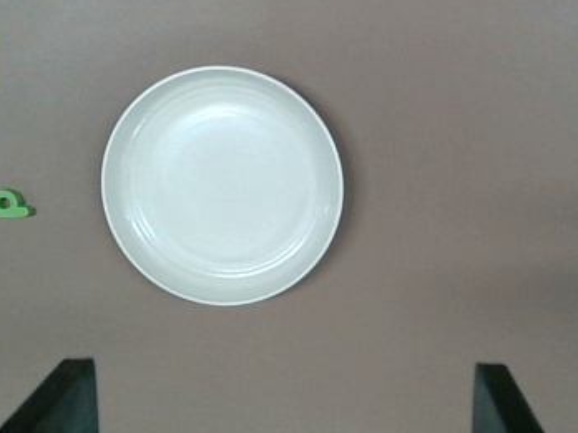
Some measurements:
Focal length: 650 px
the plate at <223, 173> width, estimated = 197 mm.
